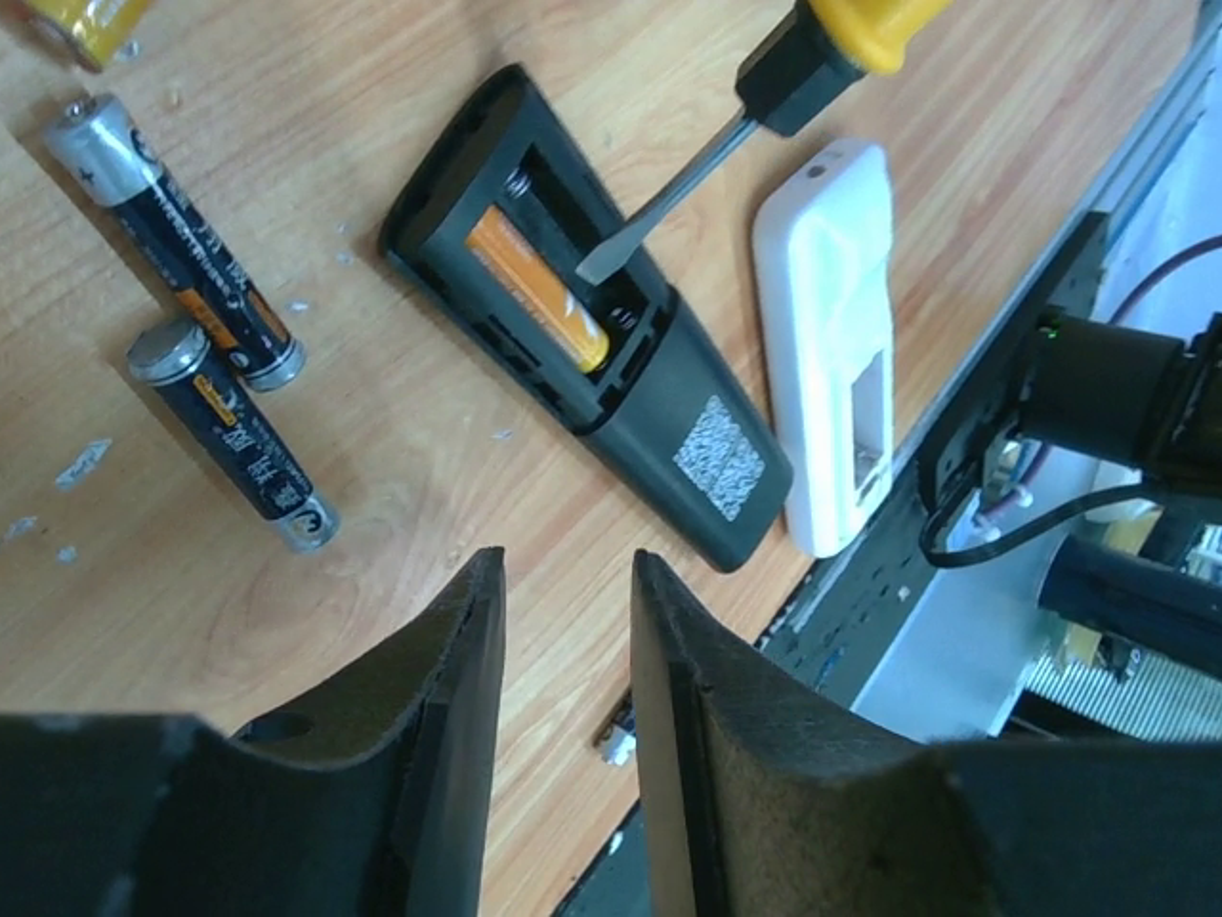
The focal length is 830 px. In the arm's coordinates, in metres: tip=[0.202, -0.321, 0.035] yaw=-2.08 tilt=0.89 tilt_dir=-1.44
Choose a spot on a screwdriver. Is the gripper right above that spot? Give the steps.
Screwdriver: pixel (837, 39)
Where the gripper would land: (460, 508)
Gap right in the image ≈ 0.019 m
Gap up in the image ≈ 0.085 m
Image right, in the arm's axes = (cos(yaw), sin(yaw)) = (cos(-2.08), sin(-2.08)) = (-0.487, -0.873)
Image up, in the arm's axes = (-sin(yaw), cos(yaw)) = (0.873, -0.487)
Move = gap right × image right + gap up × image up = 0.019 × (-0.487, -0.873) + 0.085 × (0.873, -0.487) = (0.065, -0.058) m
Target = tip + move = (0.202, -0.321) + (0.065, -0.058) = (0.267, -0.379) m
Distance to move = √(0.065² + (-0.058)²) = 0.087 m
Lined up (within 0.02 m)? 0.087 ≥ 0.02, so no
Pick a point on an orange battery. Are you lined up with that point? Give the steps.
Orange battery: pixel (501, 247)
Where the gripper would land: (460, 508)
Gap right in the image ≈ 0.000 m
Gap up in the image ≈ 0.054 m
Image right, in the arm's axes = (cos(yaw), sin(yaw)) = (cos(-2.08), sin(-2.08)) = (-0.487, -0.873)
Image up, in the arm's axes = (-sin(yaw), cos(yaw)) = (0.873, -0.487)
Move = gap right × image right + gap up × image up = 0.000 × (-0.487, -0.873) + 0.054 × (0.873, -0.487) = (0.047, -0.026) m
Target = tip + move = (0.202, -0.321) + (0.047, -0.026) = (0.249, -0.347) m
Distance to move = √(0.047² + (-0.026)²) = 0.054 m
Lined up (within 0.02 m)? 0.054 ≥ 0.02, so no
